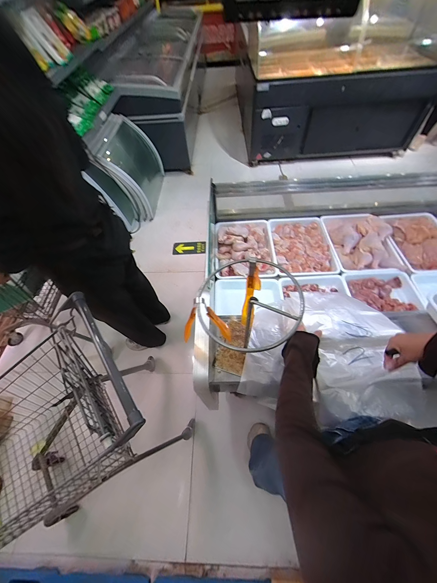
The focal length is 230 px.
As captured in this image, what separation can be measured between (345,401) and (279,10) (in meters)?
0.785

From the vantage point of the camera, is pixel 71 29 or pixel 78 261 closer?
pixel 78 261

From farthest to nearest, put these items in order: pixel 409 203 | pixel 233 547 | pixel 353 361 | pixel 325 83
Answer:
pixel 325 83, pixel 409 203, pixel 233 547, pixel 353 361

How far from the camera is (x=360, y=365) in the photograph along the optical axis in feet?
1.913

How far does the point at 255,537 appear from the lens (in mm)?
1044

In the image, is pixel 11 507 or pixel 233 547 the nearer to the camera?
pixel 11 507

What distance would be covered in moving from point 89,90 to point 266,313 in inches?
82.01

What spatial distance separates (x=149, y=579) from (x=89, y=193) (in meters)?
1.554

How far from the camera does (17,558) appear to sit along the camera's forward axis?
3.413 feet

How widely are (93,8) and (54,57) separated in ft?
3.240

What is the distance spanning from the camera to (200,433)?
124.8 cm

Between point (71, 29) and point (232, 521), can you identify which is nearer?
point (232, 521)

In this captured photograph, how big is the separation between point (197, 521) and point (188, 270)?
1496 mm

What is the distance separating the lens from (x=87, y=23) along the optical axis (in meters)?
1.653

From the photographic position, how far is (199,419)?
4.171 ft

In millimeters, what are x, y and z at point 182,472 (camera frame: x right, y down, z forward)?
(-186, 930, 1174)

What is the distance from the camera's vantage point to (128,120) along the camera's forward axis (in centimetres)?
214.9

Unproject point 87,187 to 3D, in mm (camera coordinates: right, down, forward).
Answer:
(-439, -349, 764)

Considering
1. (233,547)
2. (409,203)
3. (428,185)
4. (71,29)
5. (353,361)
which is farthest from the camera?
(71,29)

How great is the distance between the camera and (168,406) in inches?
53.01

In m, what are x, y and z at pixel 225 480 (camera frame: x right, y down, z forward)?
(0.036, 0.964, 1.164)

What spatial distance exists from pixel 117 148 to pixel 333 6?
2387 millimetres

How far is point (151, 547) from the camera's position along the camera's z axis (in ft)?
3.363
